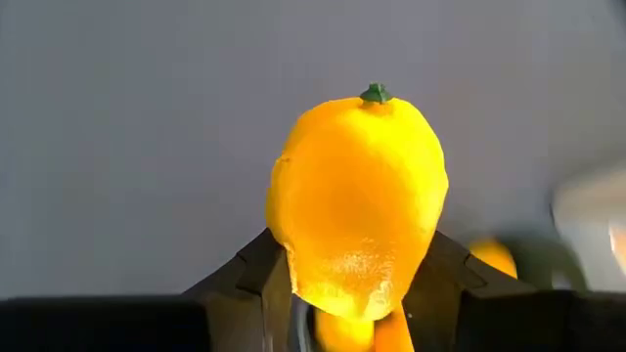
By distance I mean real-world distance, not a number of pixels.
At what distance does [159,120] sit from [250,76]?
0.316 ft

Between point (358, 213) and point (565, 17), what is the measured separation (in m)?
0.43

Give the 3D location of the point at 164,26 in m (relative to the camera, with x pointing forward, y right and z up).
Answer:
(0.315, -0.148, 0.149)

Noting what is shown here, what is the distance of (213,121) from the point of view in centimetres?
30.5

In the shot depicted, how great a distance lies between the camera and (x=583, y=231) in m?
0.31

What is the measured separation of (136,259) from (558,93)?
0.45 meters

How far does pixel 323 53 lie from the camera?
12.68 inches

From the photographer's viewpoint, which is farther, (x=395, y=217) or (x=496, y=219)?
(x=496, y=219)

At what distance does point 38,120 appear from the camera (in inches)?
11.57

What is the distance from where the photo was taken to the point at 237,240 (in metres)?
0.29

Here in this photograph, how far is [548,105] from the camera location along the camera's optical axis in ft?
1.08

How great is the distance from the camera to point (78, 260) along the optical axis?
0.28m

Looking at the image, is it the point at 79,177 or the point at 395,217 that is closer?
the point at 395,217

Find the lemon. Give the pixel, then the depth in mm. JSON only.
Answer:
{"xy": [358, 200], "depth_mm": 73}

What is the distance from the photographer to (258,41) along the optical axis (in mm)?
320

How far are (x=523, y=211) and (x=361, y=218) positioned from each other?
309 millimetres

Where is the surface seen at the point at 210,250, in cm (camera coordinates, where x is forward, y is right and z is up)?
(28.7, -9.2, -6.7)
